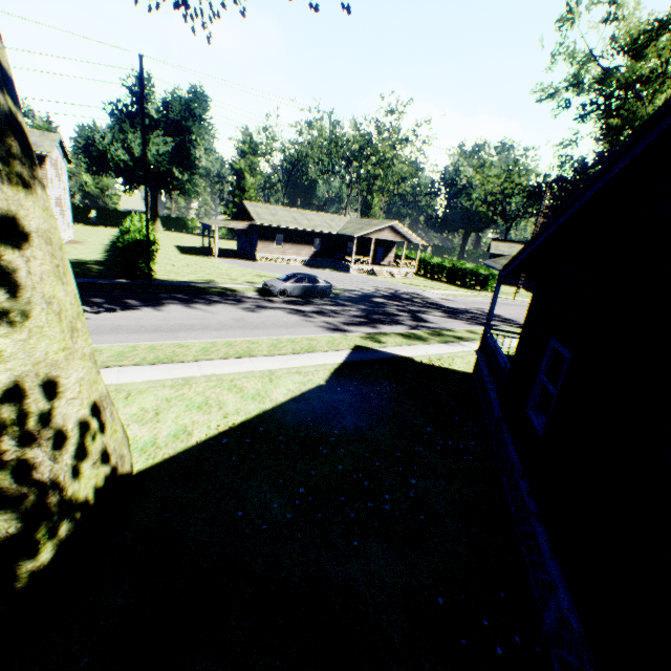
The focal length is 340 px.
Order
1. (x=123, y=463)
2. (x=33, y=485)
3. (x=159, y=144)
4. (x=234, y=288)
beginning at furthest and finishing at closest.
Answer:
1. (x=159, y=144)
2. (x=234, y=288)
3. (x=123, y=463)
4. (x=33, y=485)

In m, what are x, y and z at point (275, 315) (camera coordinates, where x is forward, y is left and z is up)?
(18.69, 3.36, 1.14)

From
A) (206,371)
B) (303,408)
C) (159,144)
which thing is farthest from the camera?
(159,144)

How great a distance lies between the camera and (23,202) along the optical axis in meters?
4.10

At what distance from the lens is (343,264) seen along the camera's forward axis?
42.0 metres

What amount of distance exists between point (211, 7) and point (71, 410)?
20.5 m

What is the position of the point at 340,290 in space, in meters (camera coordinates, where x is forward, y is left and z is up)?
(27.98, -0.39, 3.72)

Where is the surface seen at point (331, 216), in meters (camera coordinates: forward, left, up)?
(46.97, 0.51, 16.66)

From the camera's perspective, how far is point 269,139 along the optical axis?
76500 mm

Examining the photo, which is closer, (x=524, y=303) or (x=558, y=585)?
(x=558, y=585)

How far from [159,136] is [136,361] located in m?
58.6

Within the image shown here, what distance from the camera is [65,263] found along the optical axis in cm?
484

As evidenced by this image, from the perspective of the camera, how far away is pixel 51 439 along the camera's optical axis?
177 inches

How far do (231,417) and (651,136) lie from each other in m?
9.01

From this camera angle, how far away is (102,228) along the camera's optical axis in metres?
57.8

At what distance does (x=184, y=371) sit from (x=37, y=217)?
6955 millimetres

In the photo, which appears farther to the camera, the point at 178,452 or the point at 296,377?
the point at 296,377

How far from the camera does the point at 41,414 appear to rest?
4359mm

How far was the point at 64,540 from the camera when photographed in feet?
14.0

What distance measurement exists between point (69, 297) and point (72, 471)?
2.48m

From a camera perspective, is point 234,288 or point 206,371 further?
point 234,288

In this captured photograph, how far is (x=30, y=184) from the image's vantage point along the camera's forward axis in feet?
13.8

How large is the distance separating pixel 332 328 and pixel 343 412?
332 inches
